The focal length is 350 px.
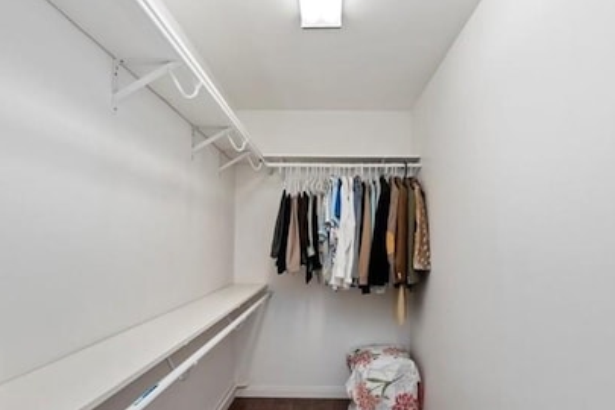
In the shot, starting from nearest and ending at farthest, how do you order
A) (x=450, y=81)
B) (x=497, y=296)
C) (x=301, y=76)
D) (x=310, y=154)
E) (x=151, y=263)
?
(x=497, y=296)
(x=151, y=263)
(x=450, y=81)
(x=301, y=76)
(x=310, y=154)

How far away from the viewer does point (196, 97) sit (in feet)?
5.61

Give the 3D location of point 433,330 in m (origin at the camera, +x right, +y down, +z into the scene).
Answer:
(0.81, 0.81, 2.14)

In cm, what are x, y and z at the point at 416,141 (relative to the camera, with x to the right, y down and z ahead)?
(86, -47, 275)

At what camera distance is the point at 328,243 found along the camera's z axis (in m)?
2.53

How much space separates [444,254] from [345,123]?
1468 mm

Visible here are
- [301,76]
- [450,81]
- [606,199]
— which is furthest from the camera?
[301,76]

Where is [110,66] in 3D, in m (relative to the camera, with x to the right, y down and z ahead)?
(-0.72, -0.50, 1.39)

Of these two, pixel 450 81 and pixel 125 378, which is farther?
pixel 450 81

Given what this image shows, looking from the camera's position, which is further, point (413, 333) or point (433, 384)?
point (413, 333)

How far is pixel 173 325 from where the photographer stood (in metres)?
1.46

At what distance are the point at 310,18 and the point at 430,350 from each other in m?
2.04

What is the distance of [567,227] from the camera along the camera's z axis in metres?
0.98

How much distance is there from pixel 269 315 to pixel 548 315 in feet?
7.48

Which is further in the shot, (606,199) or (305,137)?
(305,137)

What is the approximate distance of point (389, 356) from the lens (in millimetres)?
2444

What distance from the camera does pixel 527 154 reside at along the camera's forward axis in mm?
1196

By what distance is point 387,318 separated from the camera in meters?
2.84

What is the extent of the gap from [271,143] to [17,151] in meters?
2.14

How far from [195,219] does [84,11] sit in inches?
49.0

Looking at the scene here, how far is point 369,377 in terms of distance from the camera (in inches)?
90.8

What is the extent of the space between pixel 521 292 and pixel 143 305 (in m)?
1.52

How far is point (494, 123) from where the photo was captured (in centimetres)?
145
